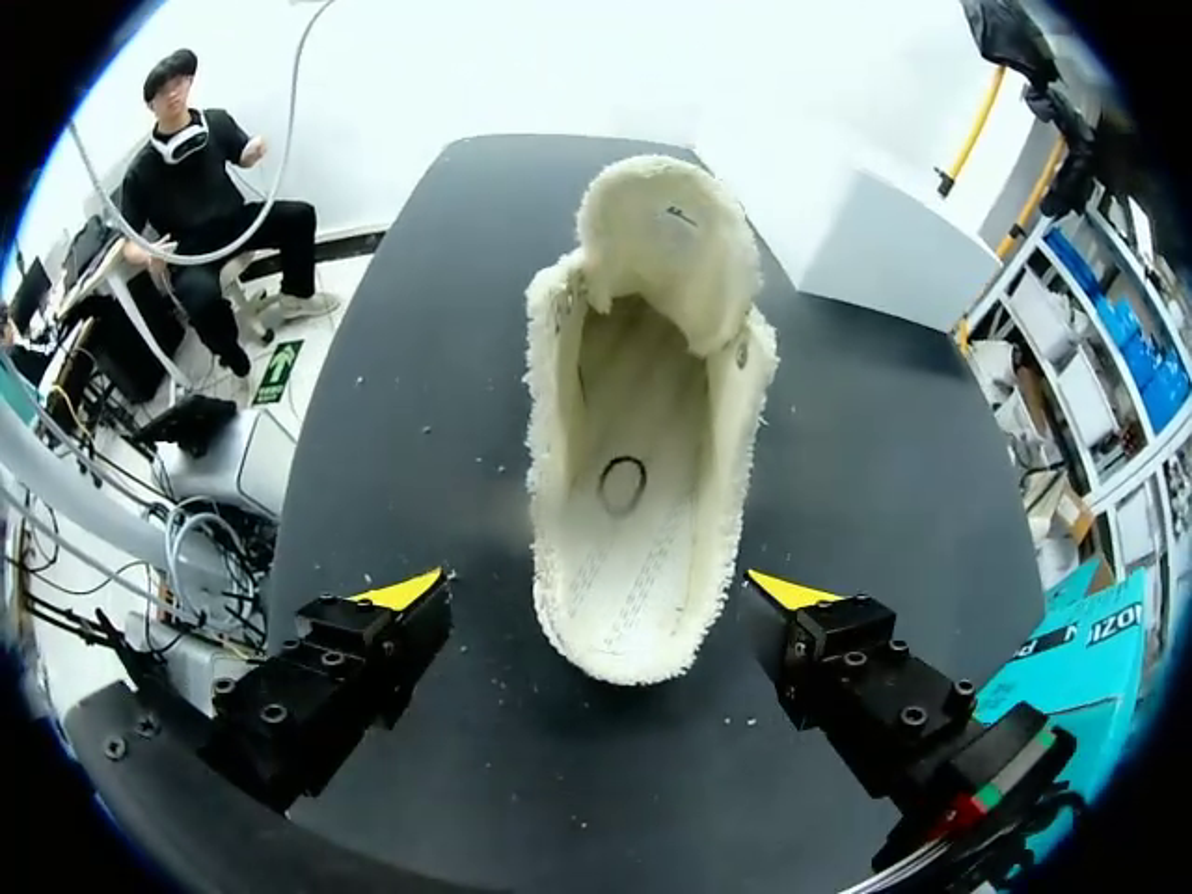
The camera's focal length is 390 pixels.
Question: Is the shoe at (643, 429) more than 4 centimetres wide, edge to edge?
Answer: Yep

